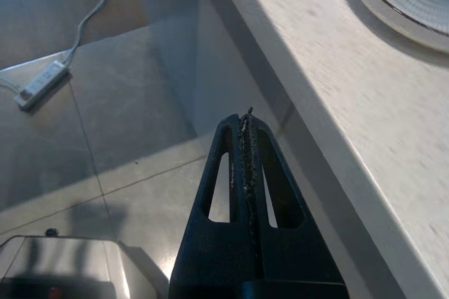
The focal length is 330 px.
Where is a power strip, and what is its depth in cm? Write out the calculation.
Location: (33, 92)
Opposite edges: (19, 106), (64, 65)
Size in pixels = √((64 − 19)² + (106 − 65)²) = 61 px
Physical size ≈ 20.0 cm
Distance = focal length × physical size ÷ size in pixels = 330 × 20.0 ÷ 61 = 108.2 cm
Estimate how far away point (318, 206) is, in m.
0.357
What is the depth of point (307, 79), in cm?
23.8
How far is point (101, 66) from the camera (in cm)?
117.8
